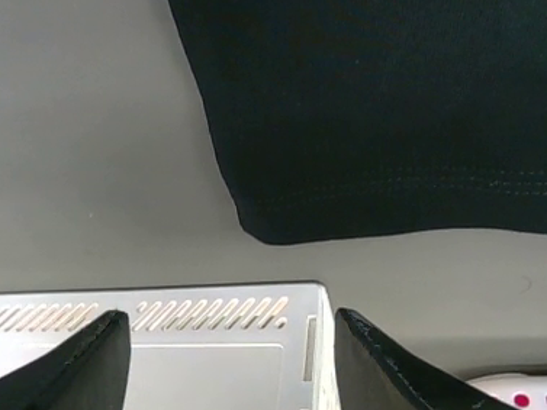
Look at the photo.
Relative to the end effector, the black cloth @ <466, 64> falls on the right.
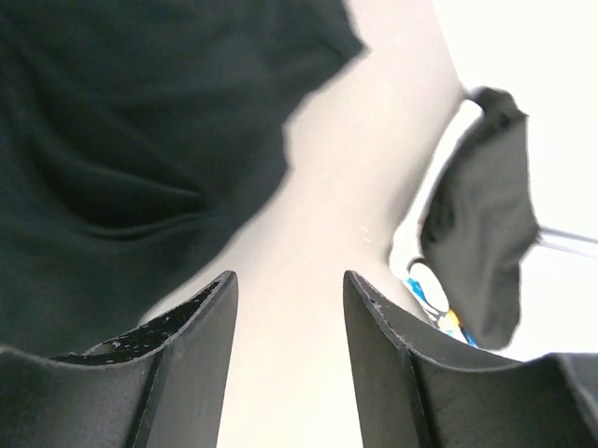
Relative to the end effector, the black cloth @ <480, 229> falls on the right.
